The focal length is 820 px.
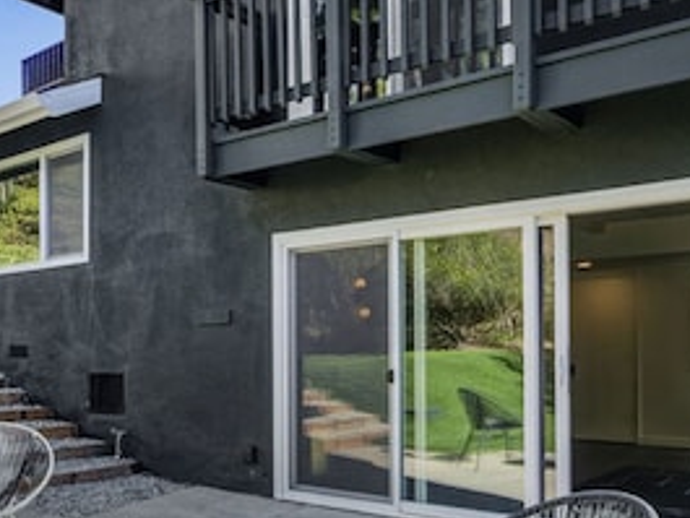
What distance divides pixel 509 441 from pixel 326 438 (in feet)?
4.74

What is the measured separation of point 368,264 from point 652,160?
197 centimetres

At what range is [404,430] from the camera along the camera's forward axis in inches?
227

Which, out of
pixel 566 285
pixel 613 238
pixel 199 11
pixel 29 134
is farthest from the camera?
pixel 613 238

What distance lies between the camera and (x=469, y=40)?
5.03 metres

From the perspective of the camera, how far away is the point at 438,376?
5.67 meters

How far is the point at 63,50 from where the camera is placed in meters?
9.36

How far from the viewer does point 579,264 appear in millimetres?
10447

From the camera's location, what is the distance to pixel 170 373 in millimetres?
7070

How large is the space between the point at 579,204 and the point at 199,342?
10.7 feet

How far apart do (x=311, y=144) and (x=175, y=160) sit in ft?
6.16

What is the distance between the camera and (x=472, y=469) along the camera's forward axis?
5.55m

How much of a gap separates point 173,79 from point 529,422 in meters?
4.24

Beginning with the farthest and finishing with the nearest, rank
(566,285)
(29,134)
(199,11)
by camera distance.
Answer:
(29,134)
(199,11)
(566,285)

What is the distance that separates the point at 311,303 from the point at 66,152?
11.4 feet

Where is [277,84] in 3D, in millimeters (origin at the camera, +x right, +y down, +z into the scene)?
(-504, -1226, 6003)

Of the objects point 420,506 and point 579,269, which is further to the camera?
point 579,269

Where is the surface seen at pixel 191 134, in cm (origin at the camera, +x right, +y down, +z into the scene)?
(-134, -106, 710)

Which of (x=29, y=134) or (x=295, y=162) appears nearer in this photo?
(x=295, y=162)

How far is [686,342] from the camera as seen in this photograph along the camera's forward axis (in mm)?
10068

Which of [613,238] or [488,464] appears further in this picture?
[613,238]

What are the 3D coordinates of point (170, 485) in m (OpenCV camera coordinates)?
(-1.49, 1.94, 6.78)

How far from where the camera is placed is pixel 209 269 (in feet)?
22.6
